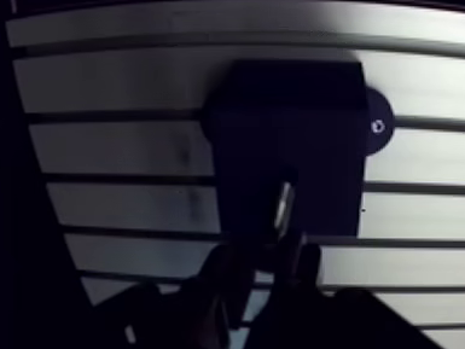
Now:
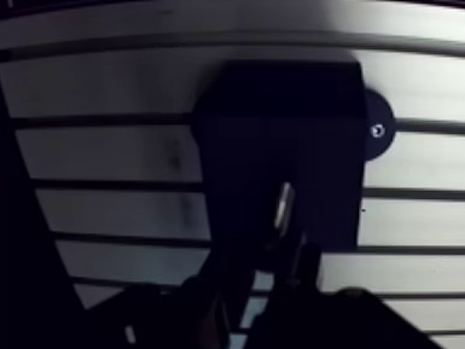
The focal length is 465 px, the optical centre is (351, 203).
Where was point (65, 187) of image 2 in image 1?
[76, 181]
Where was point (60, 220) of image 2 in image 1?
[70, 214]
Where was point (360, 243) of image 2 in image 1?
[360, 236]
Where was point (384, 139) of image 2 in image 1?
[384, 135]
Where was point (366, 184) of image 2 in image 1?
[367, 178]
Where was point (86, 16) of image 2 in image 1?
[101, 15]
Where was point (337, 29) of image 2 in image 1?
[340, 31]
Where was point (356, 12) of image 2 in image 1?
[358, 15]
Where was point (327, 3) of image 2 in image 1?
[331, 6]
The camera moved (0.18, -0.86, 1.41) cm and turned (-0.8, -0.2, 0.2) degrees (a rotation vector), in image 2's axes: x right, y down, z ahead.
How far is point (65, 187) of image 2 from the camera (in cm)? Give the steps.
Match in image 1: (76, 181)
Lens distortion: too large to triangulate
Depth by eye ≈ 28.7 cm
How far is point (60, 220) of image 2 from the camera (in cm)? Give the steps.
Match in image 1: (70, 214)
Lens distortion: too large to triangulate
Depth by eye ≈ 30.3 cm
